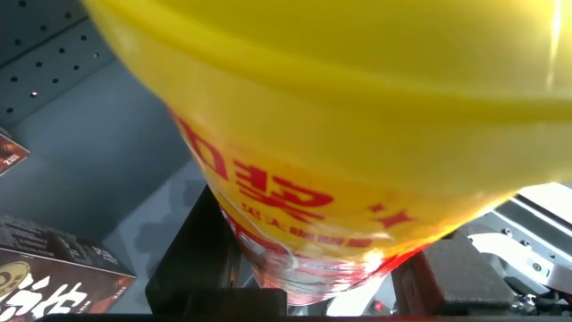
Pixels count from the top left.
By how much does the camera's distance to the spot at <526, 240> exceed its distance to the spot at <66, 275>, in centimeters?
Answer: 23.9cm
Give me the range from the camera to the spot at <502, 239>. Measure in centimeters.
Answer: 39.4cm
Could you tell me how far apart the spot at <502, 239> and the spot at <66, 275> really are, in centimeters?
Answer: 47.9cm
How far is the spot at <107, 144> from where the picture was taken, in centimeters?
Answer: 29.5cm
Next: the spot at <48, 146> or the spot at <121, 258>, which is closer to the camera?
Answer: the spot at <121, 258>
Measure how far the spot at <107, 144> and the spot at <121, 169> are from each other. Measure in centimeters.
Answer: 3.4cm
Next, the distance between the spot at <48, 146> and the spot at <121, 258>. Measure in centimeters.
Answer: 14.5cm
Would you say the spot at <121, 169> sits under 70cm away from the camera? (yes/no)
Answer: yes
